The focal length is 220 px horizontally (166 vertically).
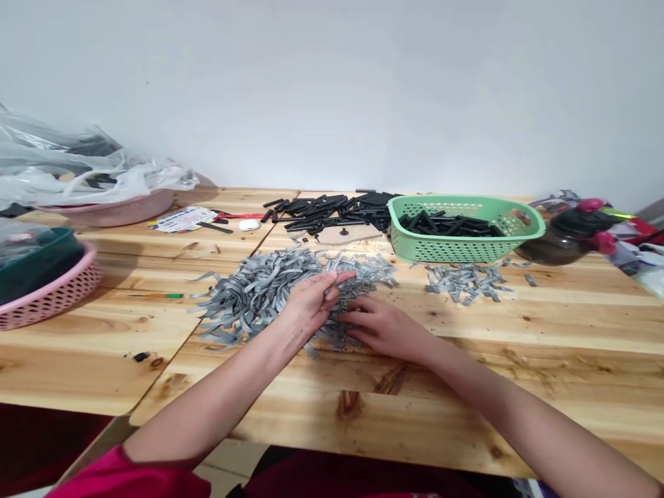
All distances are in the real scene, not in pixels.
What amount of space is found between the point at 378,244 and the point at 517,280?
0.971 feet

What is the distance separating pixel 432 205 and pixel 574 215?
0.25m

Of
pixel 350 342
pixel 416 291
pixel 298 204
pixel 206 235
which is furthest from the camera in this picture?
pixel 298 204

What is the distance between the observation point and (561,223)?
0.37 m

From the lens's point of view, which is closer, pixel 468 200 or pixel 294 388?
pixel 294 388

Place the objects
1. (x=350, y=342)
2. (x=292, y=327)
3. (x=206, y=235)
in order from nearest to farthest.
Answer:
(x=292, y=327), (x=350, y=342), (x=206, y=235)

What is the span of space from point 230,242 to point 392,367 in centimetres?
48.7

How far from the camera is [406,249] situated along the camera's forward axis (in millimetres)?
431

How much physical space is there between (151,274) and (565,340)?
763mm

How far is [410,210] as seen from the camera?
1.669 ft

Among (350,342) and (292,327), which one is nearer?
(292,327)

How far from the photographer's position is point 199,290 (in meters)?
0.43

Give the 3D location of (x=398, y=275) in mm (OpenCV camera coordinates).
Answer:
(136, 71, 426)

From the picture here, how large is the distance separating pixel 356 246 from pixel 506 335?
1.127ft

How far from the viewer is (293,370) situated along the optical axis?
0.995 feet

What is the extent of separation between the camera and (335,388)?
0.923ft

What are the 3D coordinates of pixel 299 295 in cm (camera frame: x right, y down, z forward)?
(-4.2, 8.4, 29.6)

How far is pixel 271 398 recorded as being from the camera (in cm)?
27.9

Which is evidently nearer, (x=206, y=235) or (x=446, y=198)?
(x=446, y=198)

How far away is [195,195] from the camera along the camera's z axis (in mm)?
799

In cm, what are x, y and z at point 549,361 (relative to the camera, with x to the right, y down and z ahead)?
(30.9, 21.3, 28.2)

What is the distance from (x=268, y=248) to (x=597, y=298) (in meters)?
0.67

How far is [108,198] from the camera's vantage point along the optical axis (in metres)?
0.52
